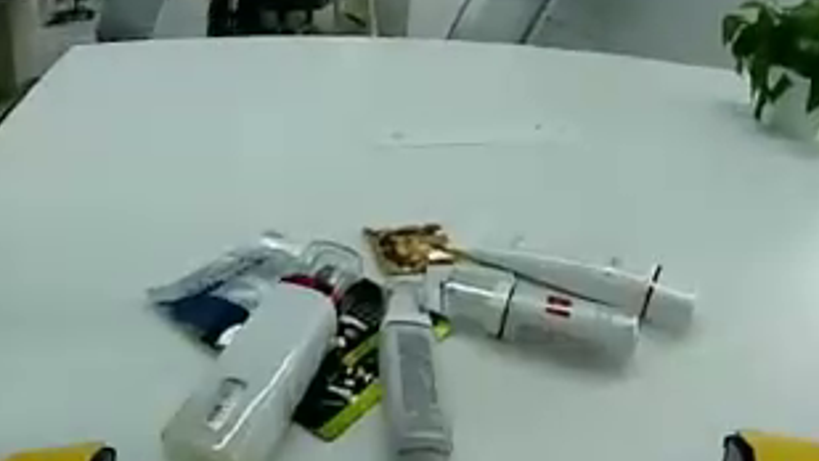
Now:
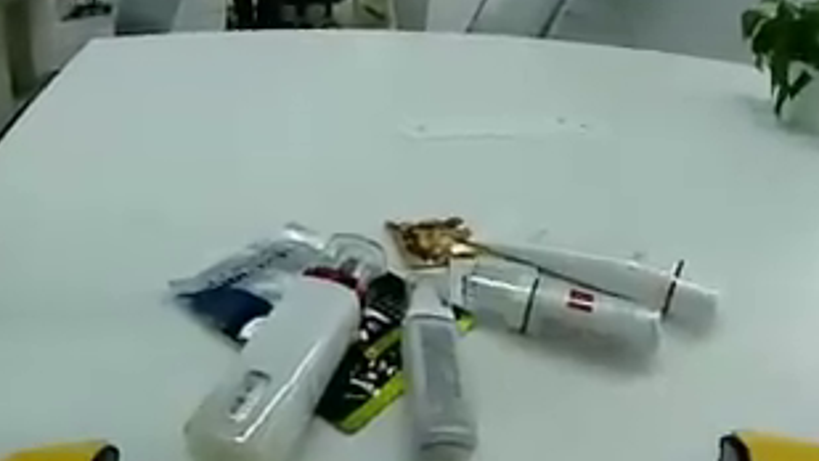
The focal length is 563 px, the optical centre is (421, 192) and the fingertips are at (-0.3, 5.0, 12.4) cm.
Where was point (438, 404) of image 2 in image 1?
[415, 409]
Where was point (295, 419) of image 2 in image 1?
[272, 426]
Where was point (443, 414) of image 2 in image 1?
[420, 420]
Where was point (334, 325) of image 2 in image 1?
[311, 333]
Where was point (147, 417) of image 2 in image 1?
[127, 423]
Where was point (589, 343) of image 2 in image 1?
[566, 347]
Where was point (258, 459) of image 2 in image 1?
out of view
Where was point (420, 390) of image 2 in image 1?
[396, 396]
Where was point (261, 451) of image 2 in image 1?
[237, 458]
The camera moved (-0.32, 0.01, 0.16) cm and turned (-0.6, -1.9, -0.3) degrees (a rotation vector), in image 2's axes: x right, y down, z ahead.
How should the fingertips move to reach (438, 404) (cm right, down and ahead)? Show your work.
Same point in image 1: (415, 409)
Lens distortion: small
Without the rotation = (415, 409) rotated by (0.6, 1.9, 0.3) degrees = (433, 402)
Shift in x = 433 − 438 = -5 px, too small to triangulate
Depth by eye ≈ 24.6 cm
Right of the camera ≈ 0.8 cm
Down from the camera ≈ 9.7 cm
From the fingertips = (right, down, depth) − fingertips = (0.8, 9.7, 24.6) − (-0.3, 5.0, 12.4) = (1.1, 4.7, 12.2) cm
Would the fingertips close on that exact spot? no
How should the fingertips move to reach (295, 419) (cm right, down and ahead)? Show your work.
Same point in image 1: (272, 426)
Lens distortion: too large to triangulate
Depth by eye ≈ 23.3 cm
Right of the camera ≈ -5.6 cm
Down from the camera ≈ 10.2 cm
From the fingertips = (right, down, depth) − fingertips = (-5.6, 10.2, 23.3) − (-0.3, 5.0, 12.4) = (-5.3, 5.2, 10.9) cm
Would the fingertips close on that exact spot? no
